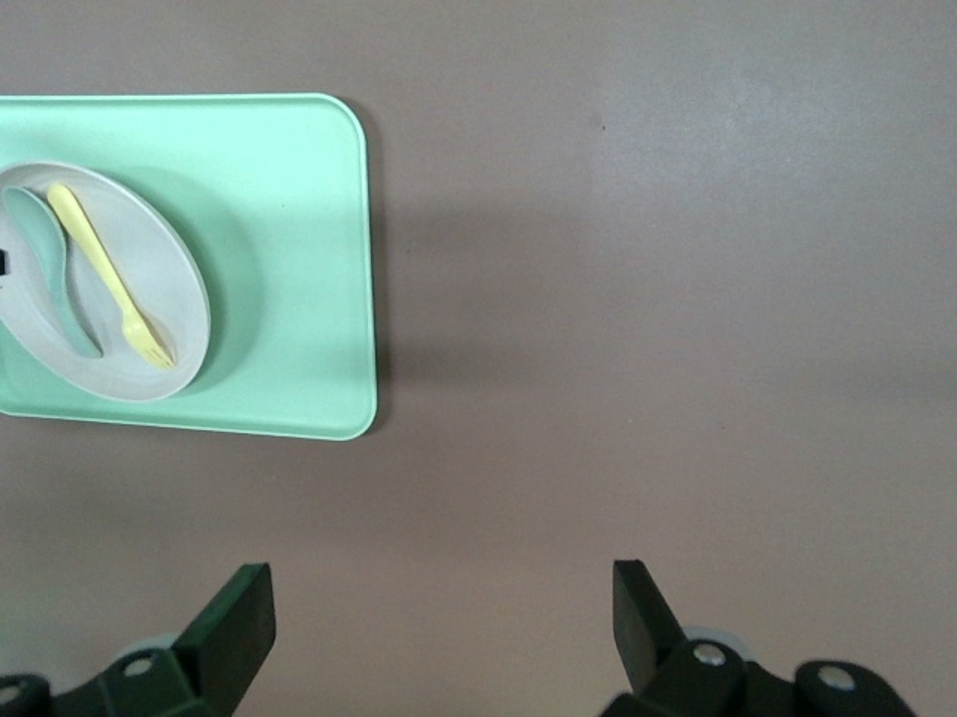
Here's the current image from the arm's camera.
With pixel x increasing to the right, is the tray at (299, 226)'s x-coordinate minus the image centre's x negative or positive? negative
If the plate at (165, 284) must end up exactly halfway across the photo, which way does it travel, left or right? right
